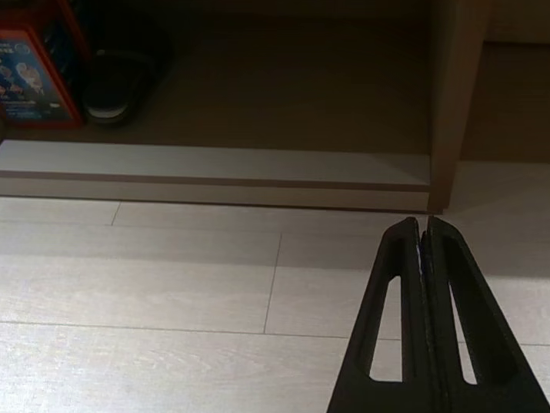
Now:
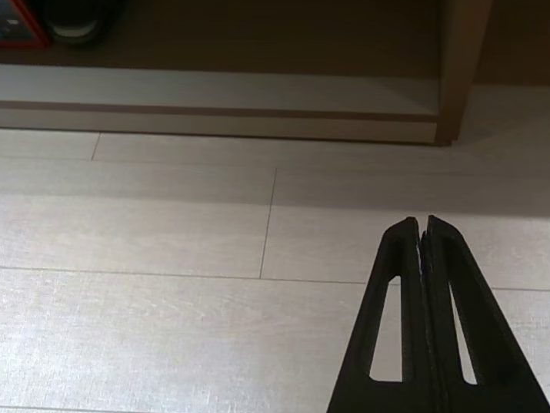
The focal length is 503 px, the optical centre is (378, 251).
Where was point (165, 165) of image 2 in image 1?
[178, 230]
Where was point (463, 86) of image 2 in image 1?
[451, 159]
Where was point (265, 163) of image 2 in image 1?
[272, 229]
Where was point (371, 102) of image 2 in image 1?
[369, 174]
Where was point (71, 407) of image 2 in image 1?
out of view
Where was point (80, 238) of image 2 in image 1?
[95, 296]
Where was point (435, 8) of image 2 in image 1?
[426, 96]
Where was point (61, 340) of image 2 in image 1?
[69, 391]
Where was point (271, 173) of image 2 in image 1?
[276, 238]
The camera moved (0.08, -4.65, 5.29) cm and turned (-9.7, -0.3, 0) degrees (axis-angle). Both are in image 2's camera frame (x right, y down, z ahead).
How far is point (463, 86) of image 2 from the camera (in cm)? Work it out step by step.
Same point in image 1: (451, 159)
Lens distortion: small
Without the rotation = (451, 159) rotated by (9.7, 0.3, 0) degrees = (457, 67)
Parallax in y = 67 - 86 = -19 px
Pixels from centre = 67 - 251 = -184 px
Depth = (focal length * move down - pixels from centre * move ahead) / parallax = (503 * (-4.65) - (-184) * 5.29) / (-19) = (-2338.95 - (-973.36)) / (-19) = -1365.59 / (-19) = 71.9 cm
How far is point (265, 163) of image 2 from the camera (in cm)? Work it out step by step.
Same point in image 1: (272, 229)
Lens distortion: small
Without the rotation = (272, 229) rotated by (9.7, 0.3, 0) degrees = (272, 142)
Parallax in y = 142 - 163 = -21 px
Pixels from centre = 142 - 251 = -109 px
Depth = (focal length * move down - pixels from centre * move ahead) / parallax = (503 * (-4.65) - (-109) * 5.29) / (-21) = (-2338.95 - (-576.61)) / (-21) = -1762.34 / (-21) = 83.9 cm
